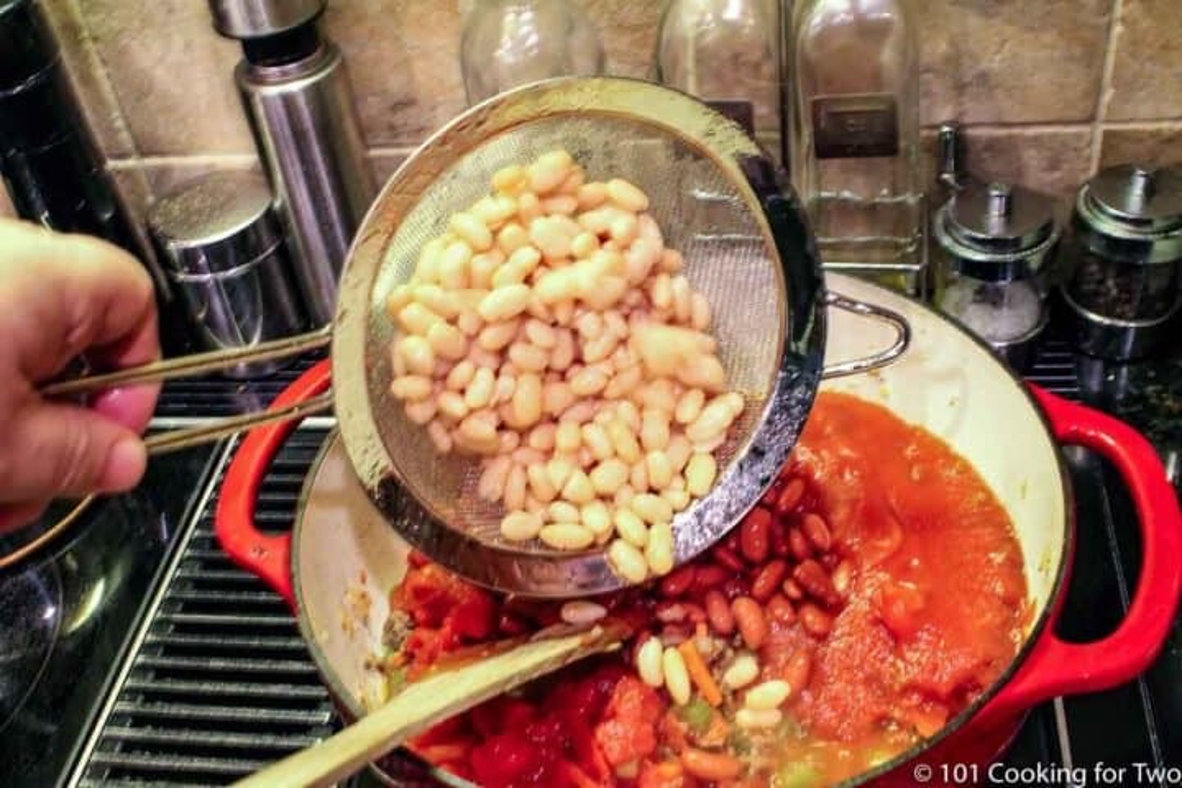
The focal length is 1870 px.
Query: Length of the stainless steel canister at (229,263) (longest side), in centimetres?
Result: About 10.4 centimeters, I think.
Query: What's the span of the glass shaker with metal lid at (997,265) along its longest direction, in centimetres?
Result: around 8.4 centimeters
Query: Give your best guess for how wide the wire mesh strainer at (693,222) is. Answer in centimetres.
Result: My estimate is 20.5 centimeters.
Query: How wide does the stainless steel canister at (229,263) measure, in centimetres?
Result: Around 5.9 centimeters across.
Query: For the log: distance between the glass shaker with metal lid at (997,265) and the stainless steel canister at (229,263), in centimetres?
Result: That's roughly 37.6 centimeters.
Query: What's the camera's distance to the glass shaker with metal lid at (997,265), in centimetres?
Result: 84.6 centimeters or so.
